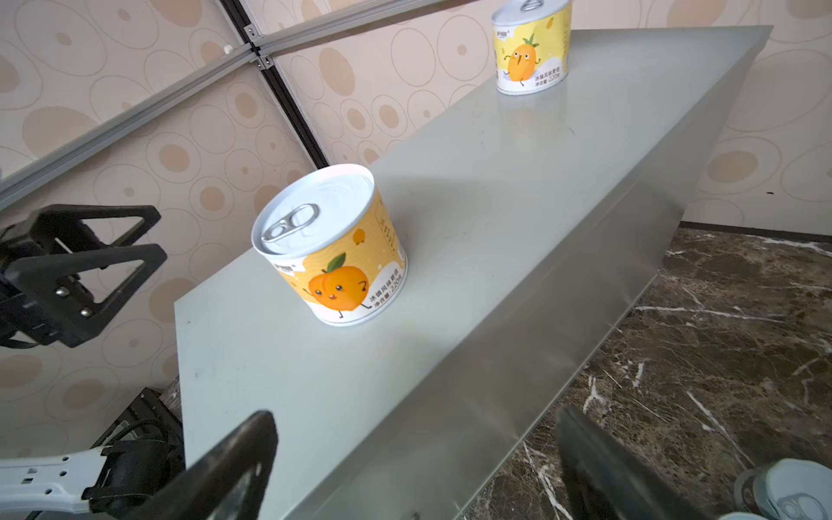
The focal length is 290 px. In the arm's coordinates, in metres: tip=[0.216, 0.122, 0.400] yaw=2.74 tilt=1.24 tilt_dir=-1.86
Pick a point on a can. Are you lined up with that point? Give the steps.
Can: at (325, 233)
Spot straight below the gripper: (443, 456)
Gap right in the picture ≈ -0.043 m
Gap up in the picture ≈ 0.084 m
Picture right, in the arm's axes = (cos(yaw), sin(yaw)) = (cos(2.74), sin(2.74)) = (-0.920, 0.391)
Picture up, in the arm's axes = (-sin(yaw), cos(yaw)) = (-0.391, -0.920)
Move = gap right * picture right + gap up * picture up = -0.043 * (-0.920, 0.391) + 0.084 * (-0.391, -0.920) = (0.007, -0.094) m
Goal = tip + move = (0.216, 0.122) + (0.007, -0.094) = (0.223, 0.028) m
Length of the move = sqrt(0.007^2 + (-0.094)^2) = 0.094 m
Lined up (within 0.02 m)? 0.094 >= 0.02, so no
